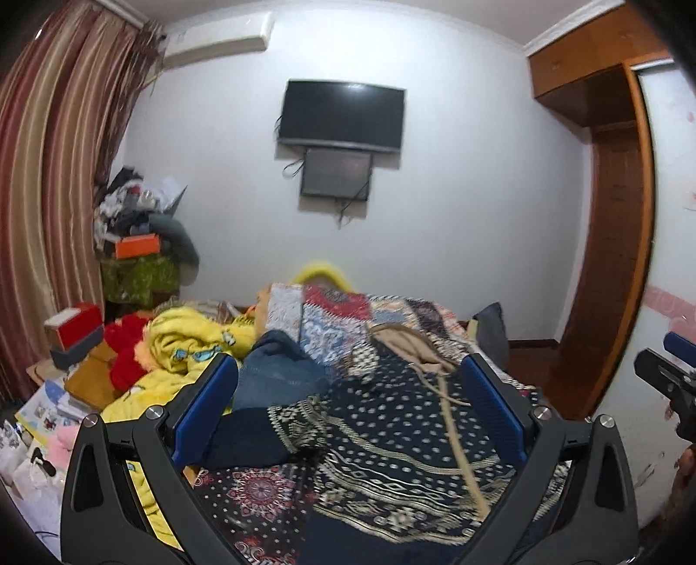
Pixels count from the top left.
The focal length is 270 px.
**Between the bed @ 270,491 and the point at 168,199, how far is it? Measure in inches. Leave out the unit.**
67.1

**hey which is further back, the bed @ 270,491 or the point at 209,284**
point at 209,284

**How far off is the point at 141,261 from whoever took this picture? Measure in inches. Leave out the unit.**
44.8

